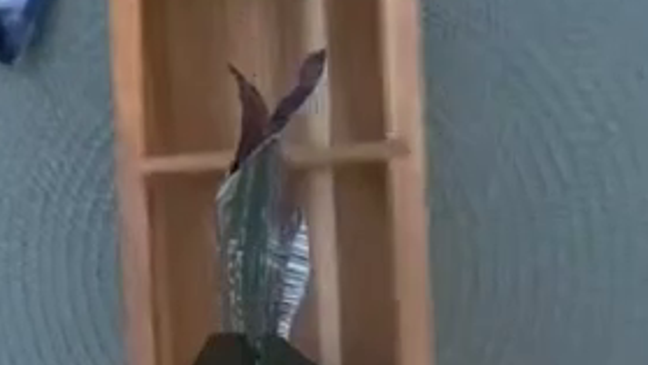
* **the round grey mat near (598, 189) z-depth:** 24.3 cm
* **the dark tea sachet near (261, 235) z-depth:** 11.3 cm
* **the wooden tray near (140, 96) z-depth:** 19.7 cm
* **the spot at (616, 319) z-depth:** 24.1 cm
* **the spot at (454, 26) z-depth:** 24.6 cm
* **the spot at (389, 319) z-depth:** 20.4 cm
